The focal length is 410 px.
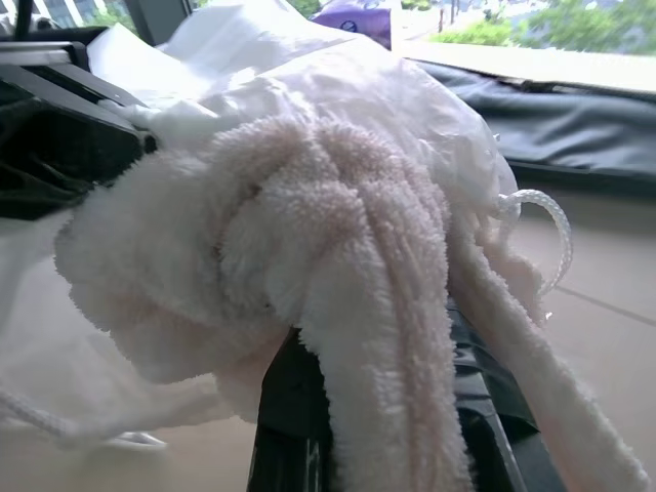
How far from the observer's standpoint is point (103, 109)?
0.092 m

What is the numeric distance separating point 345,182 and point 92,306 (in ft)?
0.201

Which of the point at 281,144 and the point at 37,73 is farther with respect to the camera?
the point at 37,73

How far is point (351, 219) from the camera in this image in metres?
0.059

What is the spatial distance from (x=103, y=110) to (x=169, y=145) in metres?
0.026

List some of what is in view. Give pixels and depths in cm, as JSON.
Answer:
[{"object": "towel", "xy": [308, 235], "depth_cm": 5.9}]

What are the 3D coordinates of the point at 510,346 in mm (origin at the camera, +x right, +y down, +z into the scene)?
(39, 21, 85)

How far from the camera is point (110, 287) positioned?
8.1 cm

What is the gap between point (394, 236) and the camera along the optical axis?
2.31 inches

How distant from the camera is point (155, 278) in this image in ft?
0.247

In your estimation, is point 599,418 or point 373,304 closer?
point 373,304

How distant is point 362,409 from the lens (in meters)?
0.055

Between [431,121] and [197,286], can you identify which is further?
[431,121]

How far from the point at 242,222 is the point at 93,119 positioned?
0.044 meters

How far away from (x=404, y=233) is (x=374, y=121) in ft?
0.177

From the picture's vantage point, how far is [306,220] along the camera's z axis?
59 millimetres

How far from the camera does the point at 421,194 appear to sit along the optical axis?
6.7 cm

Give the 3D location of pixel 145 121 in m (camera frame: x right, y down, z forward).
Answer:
(-0.037, -0.026, 0.084)
